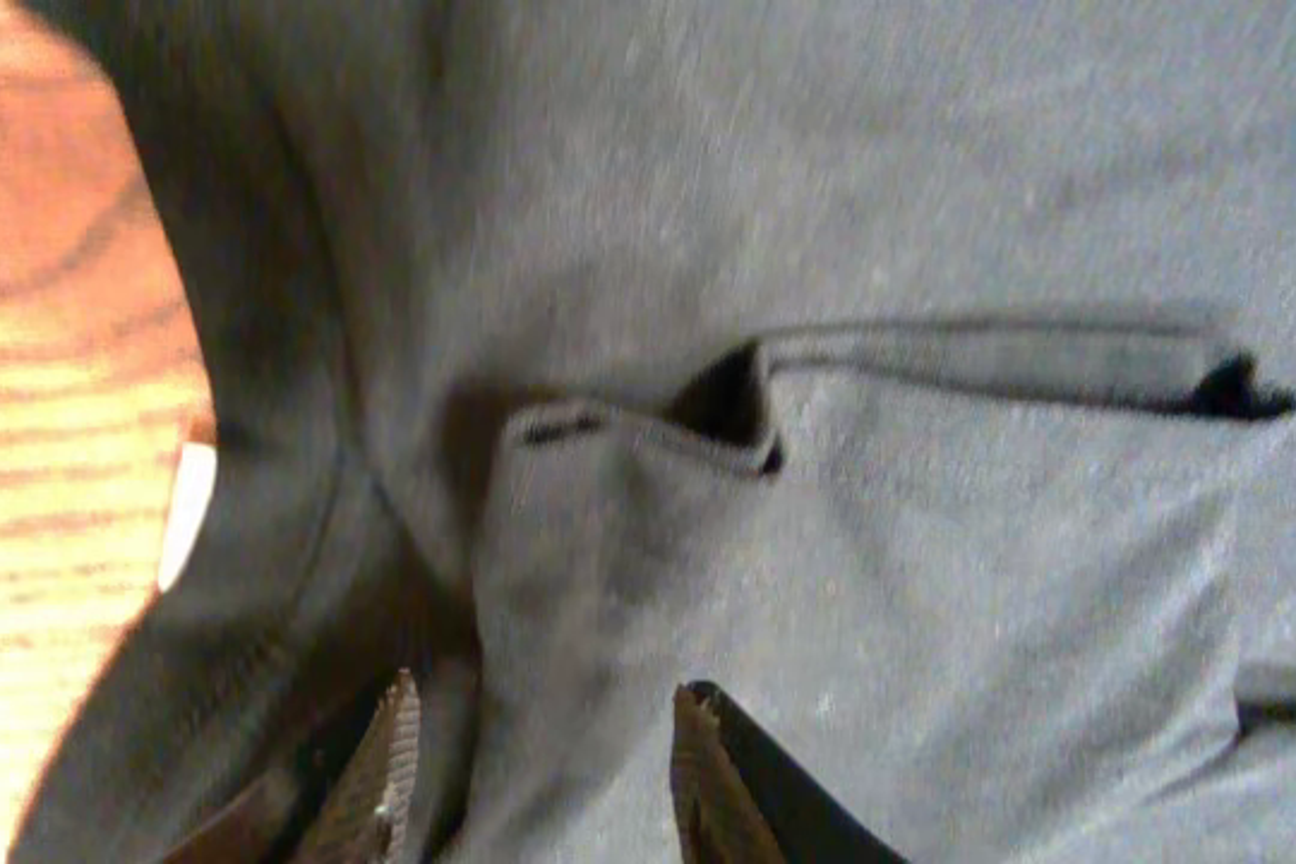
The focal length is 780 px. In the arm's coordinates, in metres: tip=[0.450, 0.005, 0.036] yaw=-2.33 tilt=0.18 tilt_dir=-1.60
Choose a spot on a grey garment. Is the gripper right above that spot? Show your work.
Grey garment: pixel (512, 202)
Spot straight below the gripper: (512, 556)
Error right in the picture ~ 0.000 m
Error up in the picture ~ 0.057 m
Picture right, in the arm's axes = (cos(yaw), sin(yaw)) = (cos(-2.33), sin(-2.33)) = (-0.688, -0.725)
Picture up, in the arm's axes = (-sin(yaw), cos(yaw)) = (0.725, -0.688)
Move = error right * picture right + error up * picture up = 0.000 * (-0.688, -0.725) + 0.057 * (0.725, -0.688) = (0.041, -0.039) m
Target = tip + move = (0.450, 0.005) + (0.041, -0.039) = (0.491, -0.034) m
Length of the move = sqrt(0.041**2 + (-0.039)**2) = 0.057 m
Lined up (within 0.02 m)? 0.057 >= 0.02, so no
